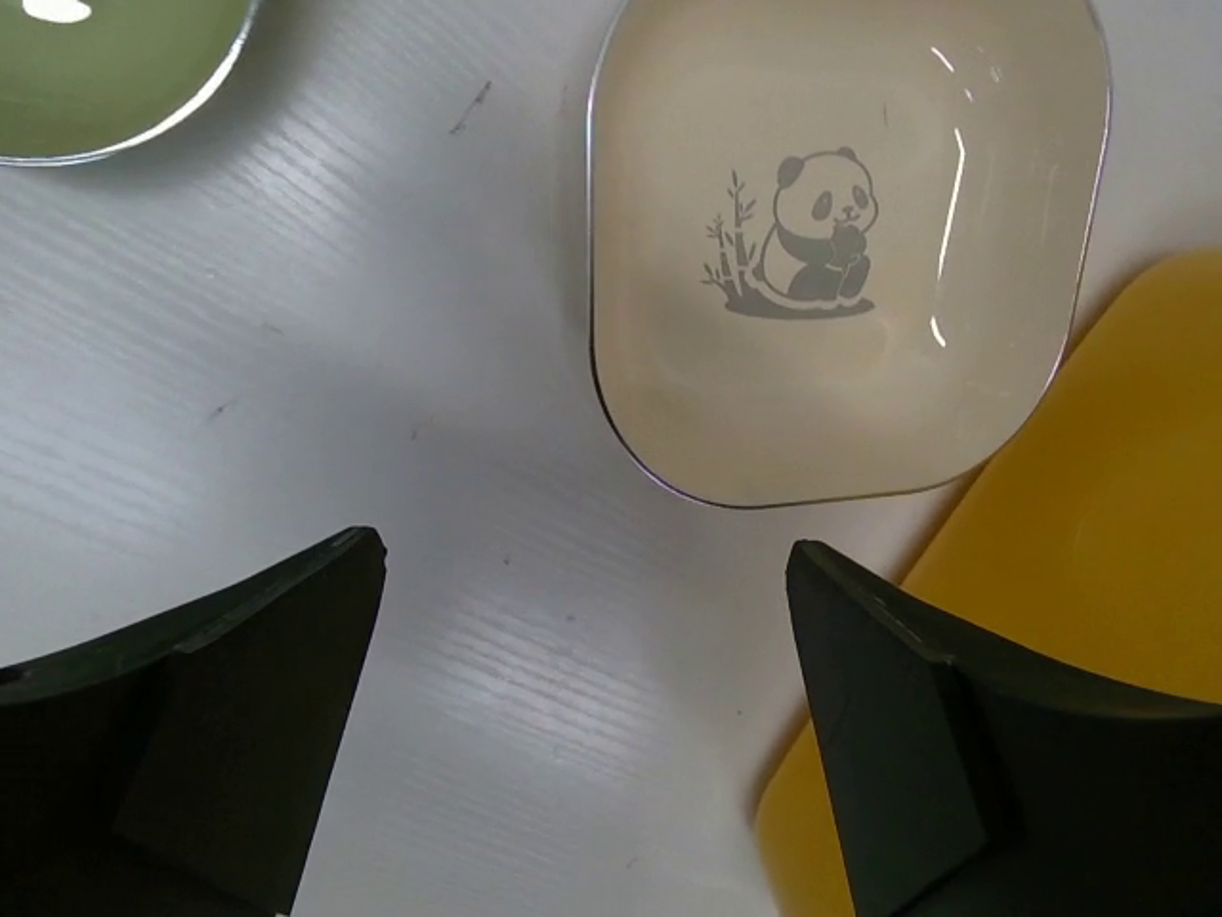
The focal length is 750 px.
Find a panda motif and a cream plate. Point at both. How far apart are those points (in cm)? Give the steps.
Panda motif: at (812, 266), depth ≈ 22.4 cm
Cream plate: at (842, 190), depth ≈ 21.9 cm
Offset across the image ≈ 2.3 cm
Depth offset = 22.4 - 21.9 = 0.5 cm
Total distance = sqrt(offset across the image^2 + depth offset^2) = sqrt(2.3^2 + 0.5^2) = 2.4 cm
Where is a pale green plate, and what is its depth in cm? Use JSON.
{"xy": [100, 75], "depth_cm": 16.0}
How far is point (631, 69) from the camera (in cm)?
19.5
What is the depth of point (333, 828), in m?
0.24
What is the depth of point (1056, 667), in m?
0.08
